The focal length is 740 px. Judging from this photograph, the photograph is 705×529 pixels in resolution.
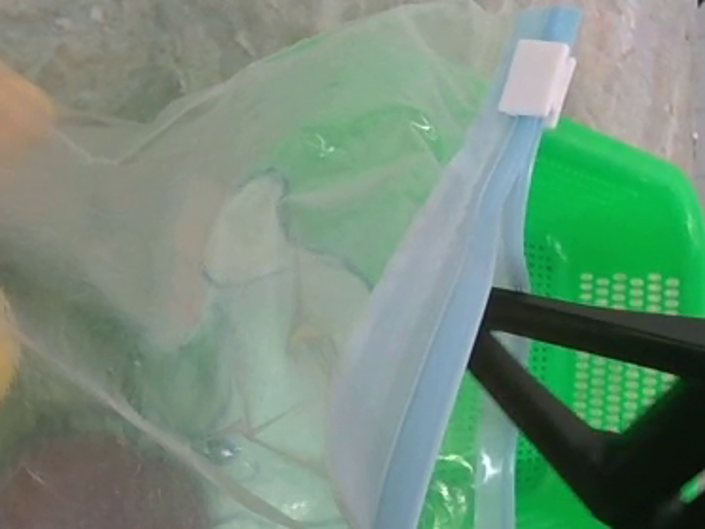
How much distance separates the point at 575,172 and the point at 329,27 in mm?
165

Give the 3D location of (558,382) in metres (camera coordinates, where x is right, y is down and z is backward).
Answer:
(0.146, 0.084, -0.515)

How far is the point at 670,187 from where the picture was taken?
0.46 meters

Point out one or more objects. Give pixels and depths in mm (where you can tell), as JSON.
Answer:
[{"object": "zipper", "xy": [428, 352]}, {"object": "white slider", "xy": [539, 78], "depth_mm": 145}]

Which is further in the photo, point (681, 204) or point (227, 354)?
point (681, 204)

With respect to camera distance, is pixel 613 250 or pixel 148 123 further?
pixel 613 250

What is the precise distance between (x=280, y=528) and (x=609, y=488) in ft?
0.67

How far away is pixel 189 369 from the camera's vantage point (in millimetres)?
329

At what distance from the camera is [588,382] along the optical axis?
19.74 inches

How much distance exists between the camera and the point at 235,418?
0.33m

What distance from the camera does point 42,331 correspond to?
0.982ft

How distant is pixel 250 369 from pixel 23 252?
10.7 centimetres

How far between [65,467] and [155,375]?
52 mm

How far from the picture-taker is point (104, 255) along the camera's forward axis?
0.32 m

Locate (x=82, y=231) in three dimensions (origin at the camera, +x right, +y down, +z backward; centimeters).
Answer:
(-11.3, -1.3, -31.5)

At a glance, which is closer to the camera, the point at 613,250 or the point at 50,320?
the point at 50,320

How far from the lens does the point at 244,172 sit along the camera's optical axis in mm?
356

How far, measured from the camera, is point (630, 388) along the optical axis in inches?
19.07
